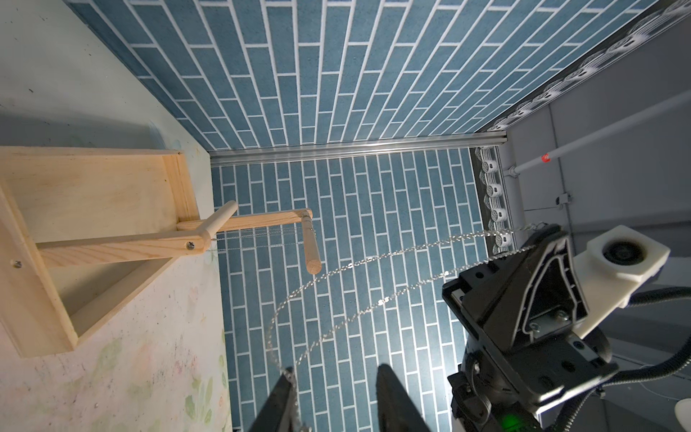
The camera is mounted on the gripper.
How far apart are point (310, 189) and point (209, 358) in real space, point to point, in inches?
18.7
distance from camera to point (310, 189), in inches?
29.2
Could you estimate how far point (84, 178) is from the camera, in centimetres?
26.3
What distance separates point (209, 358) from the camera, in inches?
21.0
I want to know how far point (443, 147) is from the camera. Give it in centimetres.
79.5
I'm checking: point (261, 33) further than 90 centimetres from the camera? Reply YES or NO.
NO
